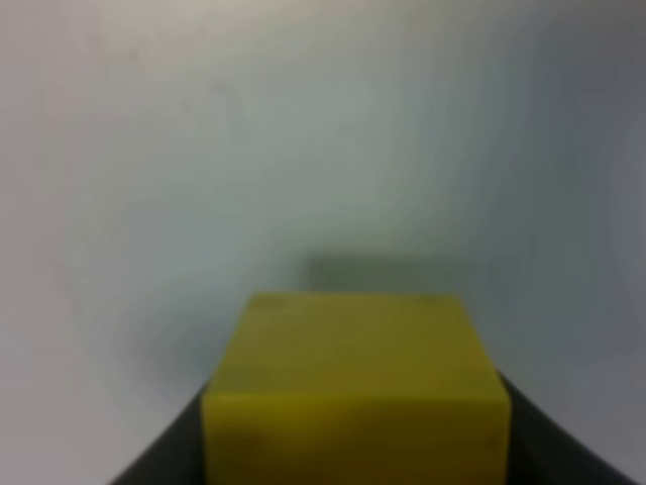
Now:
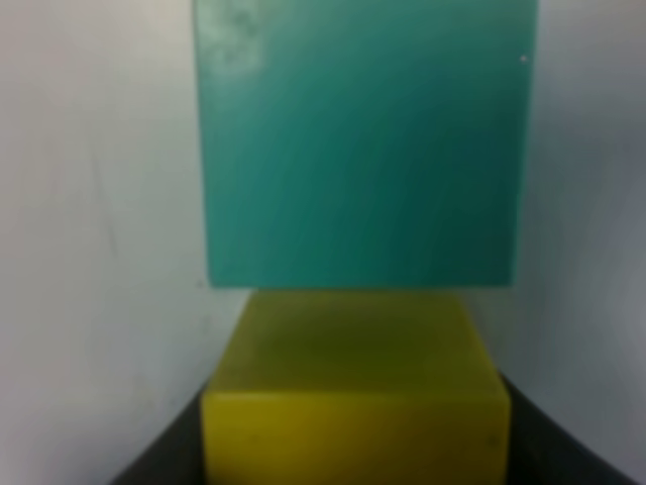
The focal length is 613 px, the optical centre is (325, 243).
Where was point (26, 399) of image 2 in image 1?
[3, 94]
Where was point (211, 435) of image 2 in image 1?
moved
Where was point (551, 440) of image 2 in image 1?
on the gripper
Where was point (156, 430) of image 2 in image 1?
on the gripper
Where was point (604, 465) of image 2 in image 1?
on the gripper
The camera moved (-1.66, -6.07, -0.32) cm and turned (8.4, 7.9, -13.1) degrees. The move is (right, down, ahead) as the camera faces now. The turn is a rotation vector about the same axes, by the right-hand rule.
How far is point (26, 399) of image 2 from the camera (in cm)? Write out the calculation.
Match in image 1: (3, 94)
Lens distortion: small
Corrected for the turn = (3, 94) rotated by (-8.4, -7.9, 13.1) degrees = (-64, 96)
Disparity in y = 96 - 399 = -303 px
Pixels from centre = 96 - 243 = -147 px
Depth = (focal length * move down - pixels from centre * move ahead) / disparity = (613 * (-6.07) - (-147) * (-0.32)) / (-303) = (-3720.91 - 47.04) / (-303) = -3767.95 / (-303) = 12.4 cm
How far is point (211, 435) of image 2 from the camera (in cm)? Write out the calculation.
Match in image 1: it moved, so can't triangulate
Depth by eye ~ 9.3 cm
